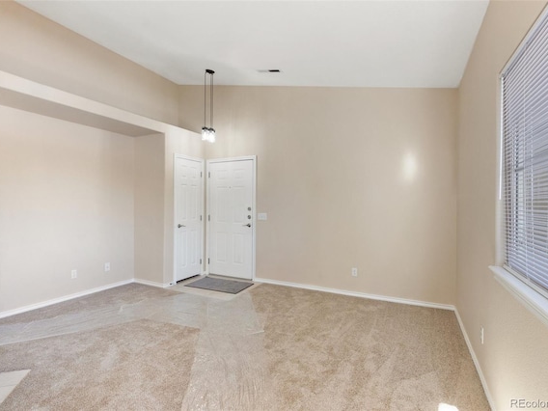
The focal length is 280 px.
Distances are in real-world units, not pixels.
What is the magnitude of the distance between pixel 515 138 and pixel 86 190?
15.4 feet

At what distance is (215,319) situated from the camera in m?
3.23

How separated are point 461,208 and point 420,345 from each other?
65.6 inches

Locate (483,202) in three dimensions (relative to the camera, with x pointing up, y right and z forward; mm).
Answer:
(27, 1706, 2385)

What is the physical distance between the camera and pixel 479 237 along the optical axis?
2.55 m

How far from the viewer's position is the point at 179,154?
4596mm

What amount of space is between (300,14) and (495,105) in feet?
5.99

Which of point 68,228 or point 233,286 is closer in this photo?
point 68,228

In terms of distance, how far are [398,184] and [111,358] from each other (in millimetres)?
3844

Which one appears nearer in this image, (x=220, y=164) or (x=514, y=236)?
(x=514, y=236)

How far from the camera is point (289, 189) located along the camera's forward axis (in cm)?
457

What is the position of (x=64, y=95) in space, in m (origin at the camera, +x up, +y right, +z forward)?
(1.22, -2.34, 3.07)

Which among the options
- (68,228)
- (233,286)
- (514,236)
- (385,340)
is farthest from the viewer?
(233,286)

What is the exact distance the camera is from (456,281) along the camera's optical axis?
12.1ft

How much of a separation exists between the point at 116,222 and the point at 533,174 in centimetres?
479

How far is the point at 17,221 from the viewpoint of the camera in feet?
10.7

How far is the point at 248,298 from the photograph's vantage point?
397 centimetres

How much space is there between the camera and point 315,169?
4411mm

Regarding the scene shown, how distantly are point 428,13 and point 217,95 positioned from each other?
3.39 m

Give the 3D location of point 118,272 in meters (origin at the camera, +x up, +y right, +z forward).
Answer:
(-1.06, -2.47, 4.40)

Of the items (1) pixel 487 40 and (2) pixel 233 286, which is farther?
(2) pixel 233 286

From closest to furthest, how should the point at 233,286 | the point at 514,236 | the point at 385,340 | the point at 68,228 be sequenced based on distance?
the point at 514,236 → the point at 385,340 → the point at 68,228 → the point at 233,286

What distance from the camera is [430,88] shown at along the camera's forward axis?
3.85 meters
